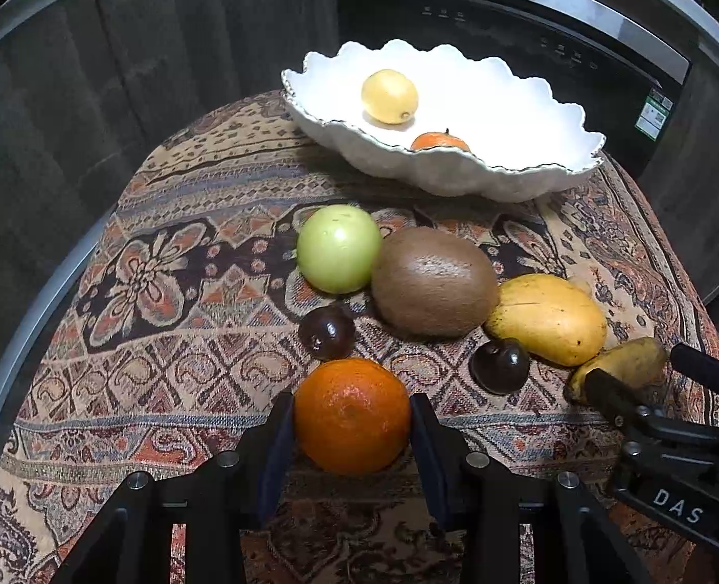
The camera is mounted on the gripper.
distance to pixel 414,361 minus distance to the large orange @ 353,424 = 5.7 centimetres
the brown kiwi @ 435,282/the white scalloped bowl @ 458,178 closer to camera = The brown kiwi
closer: pixel 416,548 or the lemon @ 389,96 = Pixel 416,548
line length the large orange @ 353,424 to the white scalloped bowl @ 458,178 = 14.3 centimetres
pixel 339,74 vs the green apple @ 339,248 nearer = The green apple @ 339,248
further back: pixel 524,438 or pixel 573,281 = Pixel 573,281
pixel 361,161 camera depth = 18.7 centimetres
measured distance the green apple @ 339,248 to the brown kiwi @ 435,282 = 5.0 centimetres
